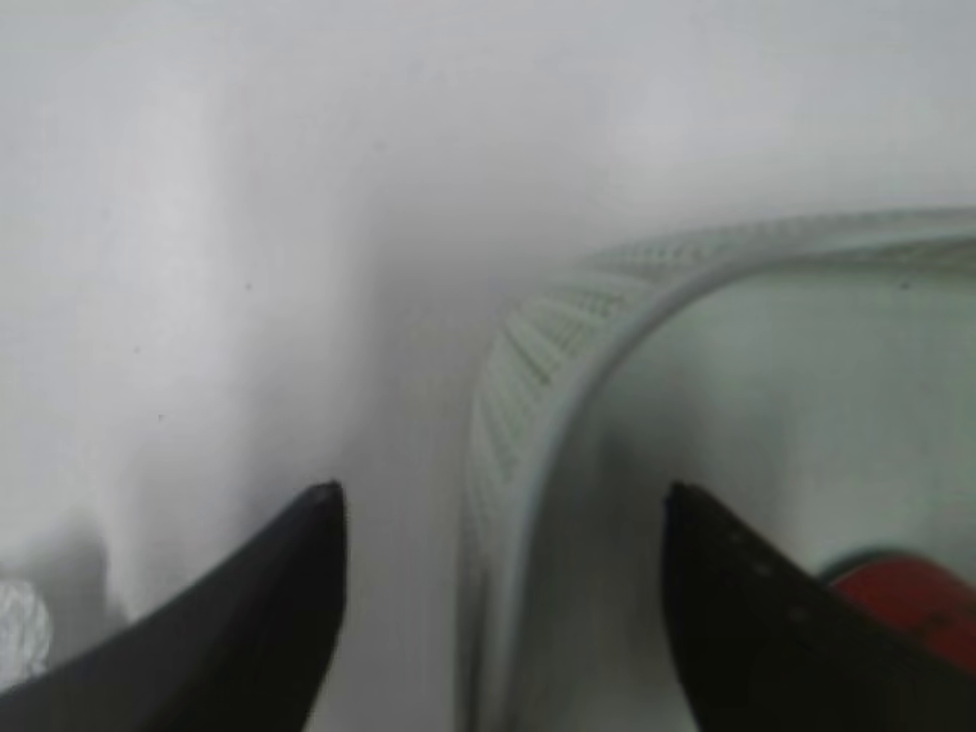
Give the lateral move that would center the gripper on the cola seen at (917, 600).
9.1 cm right
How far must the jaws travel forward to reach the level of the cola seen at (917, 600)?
Around 3.5 cm
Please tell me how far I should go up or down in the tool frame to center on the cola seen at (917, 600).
3.8 cm down
